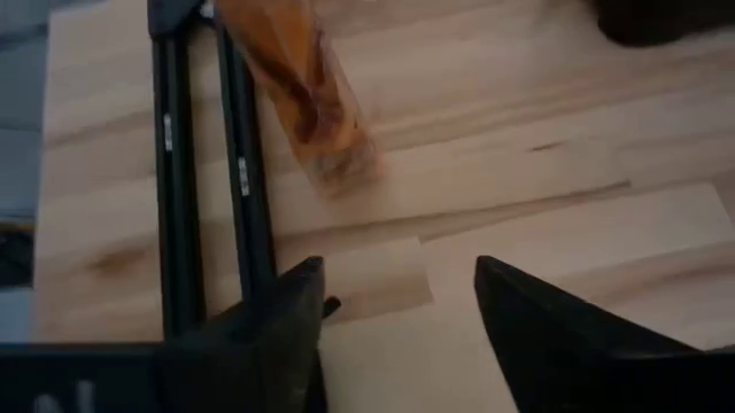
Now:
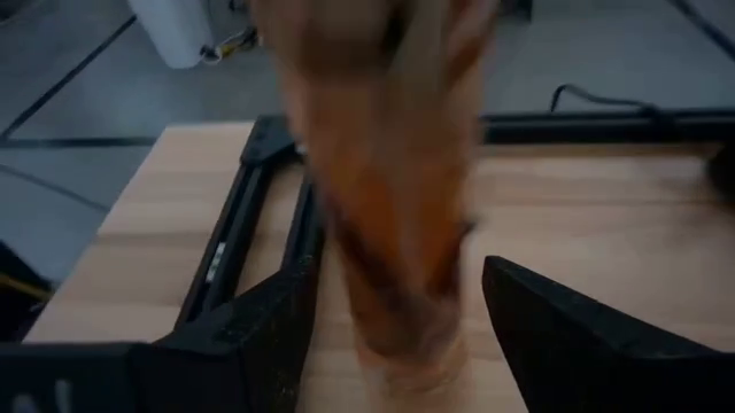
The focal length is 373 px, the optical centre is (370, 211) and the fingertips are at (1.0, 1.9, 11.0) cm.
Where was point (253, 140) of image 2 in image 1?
[154, 11]
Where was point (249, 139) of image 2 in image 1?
[149, 10]
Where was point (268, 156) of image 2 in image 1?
[175, 26]
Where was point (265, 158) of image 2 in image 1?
[174, 29]
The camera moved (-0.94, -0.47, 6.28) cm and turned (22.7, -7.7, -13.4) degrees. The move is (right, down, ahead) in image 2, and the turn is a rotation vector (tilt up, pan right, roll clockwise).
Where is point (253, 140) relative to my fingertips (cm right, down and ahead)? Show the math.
In image 1: (154, 11)
Lens distortion: small, but the point shifts too little to triangulate reliably
Depth ≈ 30.5 cm
Right of the camera = (x − centre x) × depth / focal length = (253 − 370) × 30.5 / 373 = -9.6 cm
Down from the camera = (y − centre y) × depth / focal length = (140 − 211) × 30.5 / 373 = -5.8 cm
From the fingertips = (right, down, depth) − fingertips = (-9.6, -5.8, 30.5) − (1.0, 1.9, 11.0) = (-10.6, -7.7, 19.5) cm
Between the fingers? no
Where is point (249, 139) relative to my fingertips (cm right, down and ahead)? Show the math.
In image 1: (149, 10)
Lens distortion: small, but the point shifts too little to triangulate reliably
Depth ≈ 30.7 cm
Right of the camera = (x − centre x) × depth / focal length = (249 − 370) × 30.7 / 373 = -10.0 cm
Down from the camera = (y − centre y) × depth / focal length = (139 − 211) × 30.7 / 373 = -5.9 cm
From the fingertips = (right, down, depth) − fingertips = (-10.0, -5.9, 30.7) − (1.0, 1.9, 11.0) = (-11.0, -7.8, 19.7) cm
Between the fingers? no
